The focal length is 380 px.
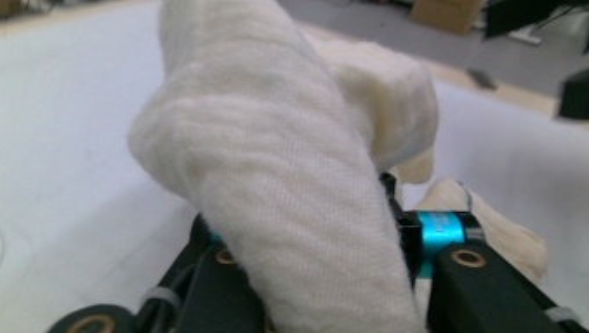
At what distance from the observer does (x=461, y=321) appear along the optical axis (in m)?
0.062

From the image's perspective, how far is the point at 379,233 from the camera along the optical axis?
2.62 inches

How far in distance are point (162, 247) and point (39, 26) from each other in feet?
1.034

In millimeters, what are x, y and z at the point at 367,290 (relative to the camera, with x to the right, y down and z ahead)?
(12, 21, 62)

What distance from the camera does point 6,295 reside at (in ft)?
0.457

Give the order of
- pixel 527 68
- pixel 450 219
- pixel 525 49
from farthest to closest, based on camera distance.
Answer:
pixel 525 49
pixel 527 68
pixel 450 219

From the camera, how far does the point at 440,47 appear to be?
2.457 m

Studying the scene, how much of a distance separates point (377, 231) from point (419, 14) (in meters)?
3.097

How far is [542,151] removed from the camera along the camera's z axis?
0.295 metres

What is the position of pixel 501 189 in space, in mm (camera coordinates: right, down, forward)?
(134, 15, 245)

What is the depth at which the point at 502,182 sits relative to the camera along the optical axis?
25.3 centimetres

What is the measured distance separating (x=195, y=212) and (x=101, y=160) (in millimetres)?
69

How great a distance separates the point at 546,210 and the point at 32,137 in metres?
0.314

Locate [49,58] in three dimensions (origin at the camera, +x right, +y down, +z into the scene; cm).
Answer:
(-20.1, -8.9, 30.7)

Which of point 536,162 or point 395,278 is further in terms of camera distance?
point 536,162

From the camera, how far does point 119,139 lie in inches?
9.01

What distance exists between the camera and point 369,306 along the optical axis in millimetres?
61

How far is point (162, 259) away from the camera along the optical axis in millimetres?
163

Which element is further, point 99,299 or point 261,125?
point 99,299

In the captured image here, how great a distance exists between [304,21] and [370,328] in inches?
104.18

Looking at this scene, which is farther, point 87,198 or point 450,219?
point 87,198

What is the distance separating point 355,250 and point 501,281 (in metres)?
0.027

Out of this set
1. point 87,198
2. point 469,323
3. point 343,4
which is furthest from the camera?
point 343,4
